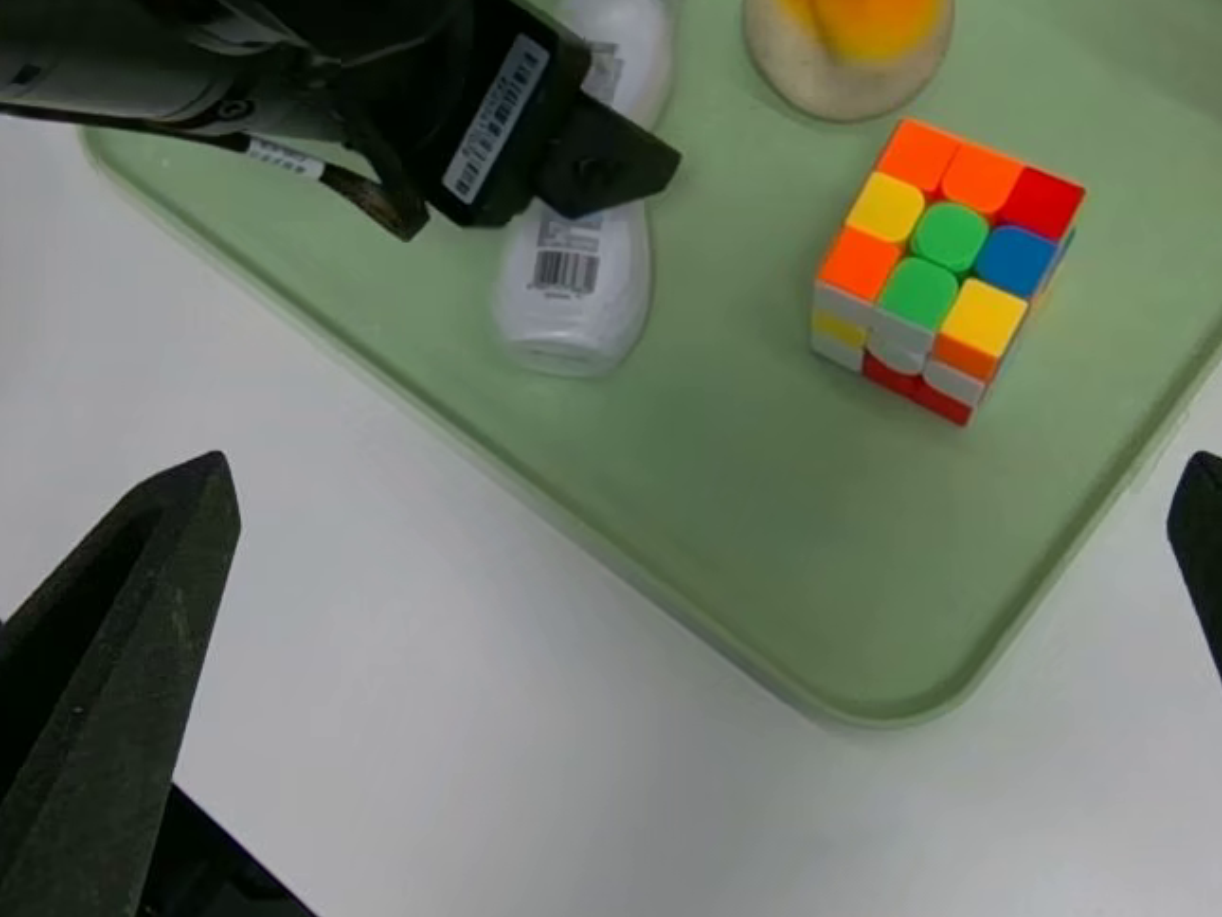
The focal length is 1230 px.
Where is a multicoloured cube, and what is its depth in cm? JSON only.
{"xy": [957, 224], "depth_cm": 33.5}
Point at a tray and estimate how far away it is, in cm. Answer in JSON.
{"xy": [849, 533], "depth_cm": 37.8}
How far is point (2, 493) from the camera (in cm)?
43.1
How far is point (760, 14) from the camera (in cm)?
39.2
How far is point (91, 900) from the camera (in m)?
0.087
